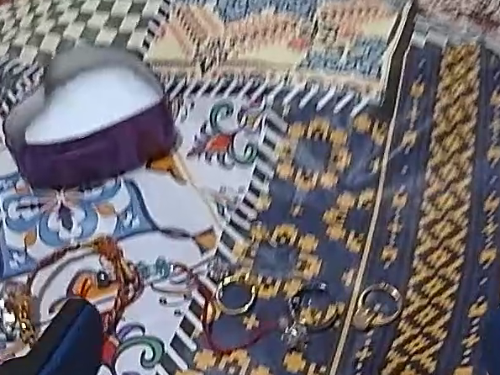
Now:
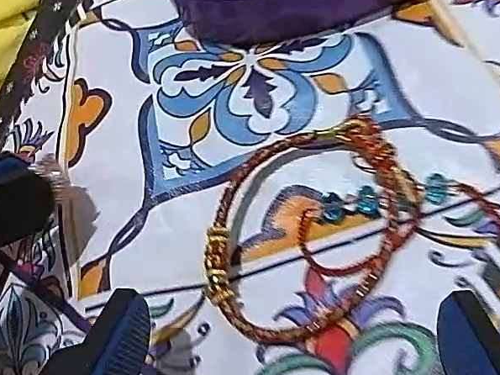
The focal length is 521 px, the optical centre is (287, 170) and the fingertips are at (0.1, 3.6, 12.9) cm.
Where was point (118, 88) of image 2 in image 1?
out of view
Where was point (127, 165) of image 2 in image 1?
out of view
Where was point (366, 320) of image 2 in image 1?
[123, 336]
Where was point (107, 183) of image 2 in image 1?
out of view
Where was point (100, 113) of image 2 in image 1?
out of view
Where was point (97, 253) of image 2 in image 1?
out of view
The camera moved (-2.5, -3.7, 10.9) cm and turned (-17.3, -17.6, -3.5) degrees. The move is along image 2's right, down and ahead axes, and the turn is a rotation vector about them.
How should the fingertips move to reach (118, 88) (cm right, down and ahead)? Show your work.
Match in image 1: out of view, so can't triangulate
Depth ≈ 18.0 cm
Right of the camera ≈ -6.1 cm
Down from the camera ≈ -3.0 cm
Offset = (right, down, depth) − fingertips = (-6.1, -3.0, 18.0) − (0.1, 3.6, 12.9) = (-6.2, -6.6, 5.1) cm
Would the fingertips close on that exact spot? no
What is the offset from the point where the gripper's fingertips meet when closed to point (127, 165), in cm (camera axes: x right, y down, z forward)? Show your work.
Match in image 1: out of view, so can't triangulate
Depth ≈ 16.4 cm
Right of the camera ≈ -5.2 cm
Down from the camera ≈ -0.2 cm
Offset = (right, down, depth) − fingertips = (-5.2, -0.2, 16.4) − (0.1, 3.6, 12.9) = (-5.3, -3.8, 3.5) cm
Would the fingertips close on that exact spot? no
